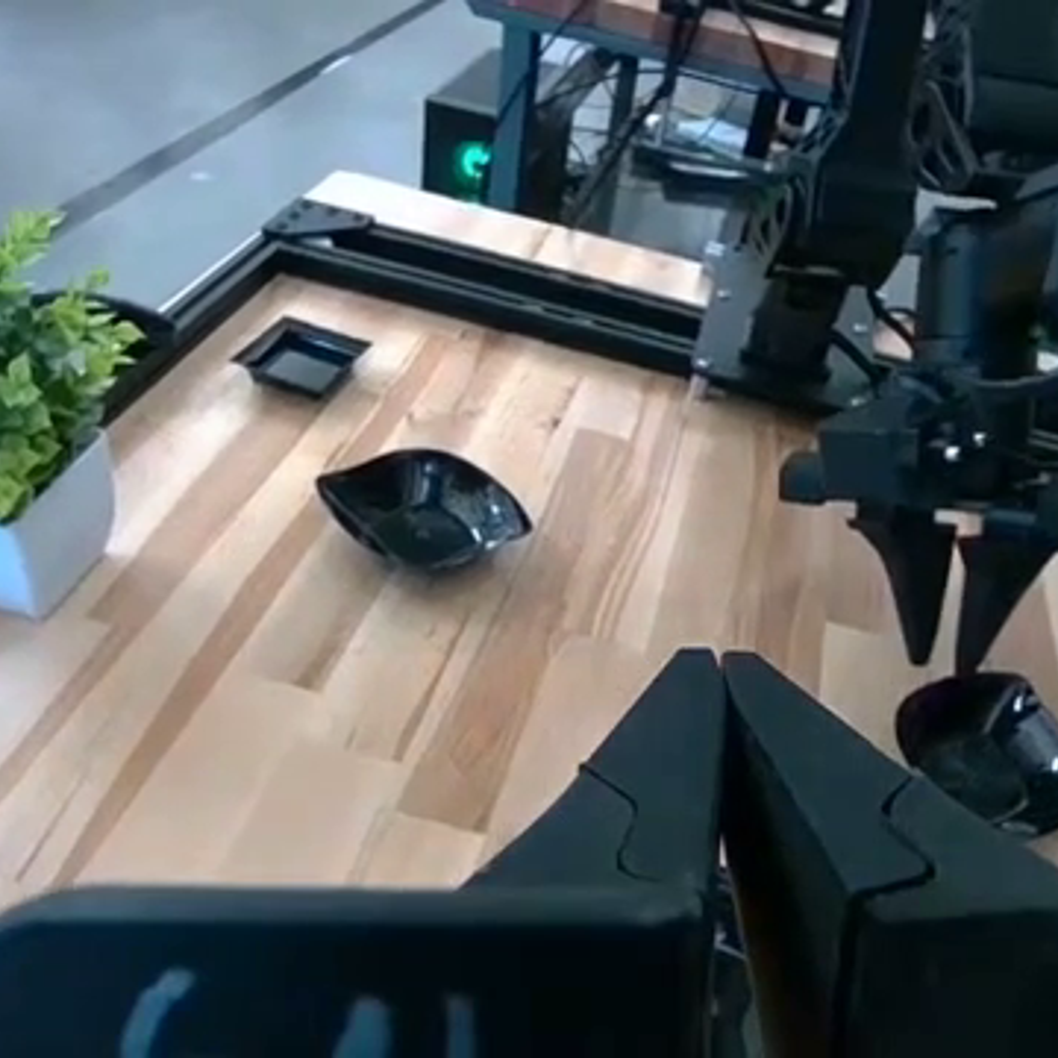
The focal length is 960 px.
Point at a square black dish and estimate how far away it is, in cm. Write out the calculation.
Pixel: (301, 357)
Edge pixels: (253, 343), (348, 373)
Apparent size = √((348 − 253)² + (373 − 343)²) = 100 px
True size ≈ 6.0 cm
Distance = focal length × true size ÷ apparent size = 960 × 6.0 ÷ 100 = 57.6 cm
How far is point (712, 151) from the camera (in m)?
2.828
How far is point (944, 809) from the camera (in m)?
0.069
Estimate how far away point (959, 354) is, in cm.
41.6
